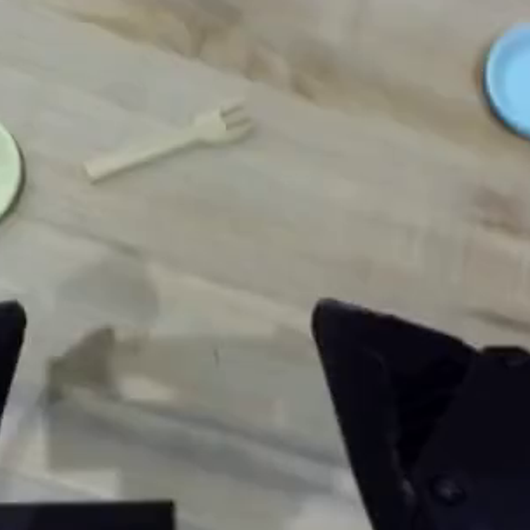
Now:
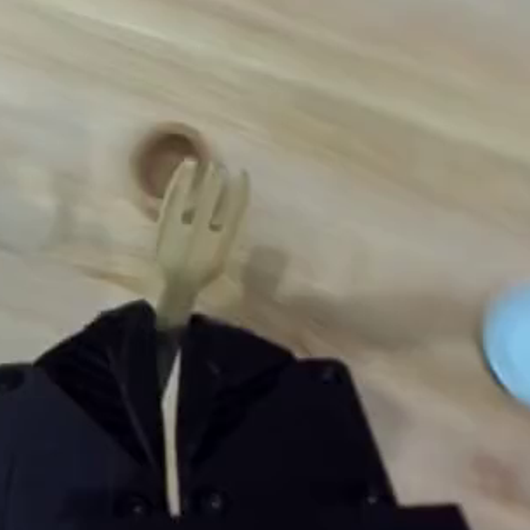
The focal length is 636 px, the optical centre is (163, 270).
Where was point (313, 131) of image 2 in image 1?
out of view
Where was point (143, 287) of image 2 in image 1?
[137, 32]
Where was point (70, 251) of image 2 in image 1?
out of view
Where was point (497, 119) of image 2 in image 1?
out of view
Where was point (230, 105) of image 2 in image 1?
out of view
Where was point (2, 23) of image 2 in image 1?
out of view
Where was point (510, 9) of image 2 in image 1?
out of view
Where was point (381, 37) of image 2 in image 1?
out of view
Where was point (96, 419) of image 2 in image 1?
on the gripper
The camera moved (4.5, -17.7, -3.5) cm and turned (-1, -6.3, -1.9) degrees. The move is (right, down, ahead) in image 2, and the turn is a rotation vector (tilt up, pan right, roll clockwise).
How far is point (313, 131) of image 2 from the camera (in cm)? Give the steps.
Match in image 1: out of view, so can't triangulate
Estimated depth ~ 45.7 cm
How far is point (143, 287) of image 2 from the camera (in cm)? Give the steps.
Match in image 1: (137, 32)
Lens distortion: small
With the camera's turn undone = (137, 32) rotated by (1, 6.3, 1.9) degrees = (215, 19)
Disparity in y = 19 - 287 = -268 px
Pixels from centre = 19 - 270 = -251 px
Depth = (focal length * move down - pixels from centre * move ahead) / disparity = (636 * (-17.7) - (-251) * (-3.5)) / (-268) = (-11257.2 - 878.5) / (-268) = -12135.7 / (-268) = 45.3 cm
